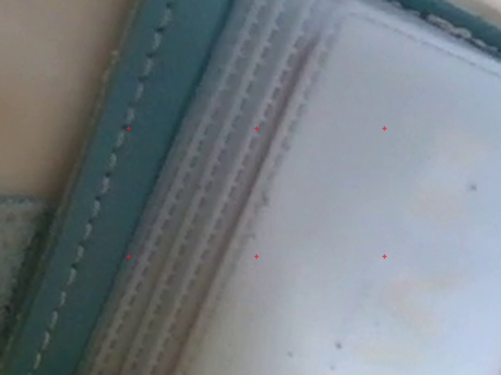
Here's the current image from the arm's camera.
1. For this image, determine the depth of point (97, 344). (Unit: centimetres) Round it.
9cm
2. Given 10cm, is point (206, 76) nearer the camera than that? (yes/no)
Yes
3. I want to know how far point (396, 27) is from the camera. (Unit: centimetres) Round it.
9cm
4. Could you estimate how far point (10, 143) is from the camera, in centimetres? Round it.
8cm
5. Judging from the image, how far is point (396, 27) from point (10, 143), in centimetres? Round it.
5cm
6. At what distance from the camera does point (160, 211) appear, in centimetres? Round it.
9cm
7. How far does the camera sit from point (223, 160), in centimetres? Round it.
9cm
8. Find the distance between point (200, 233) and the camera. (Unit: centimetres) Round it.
9cm
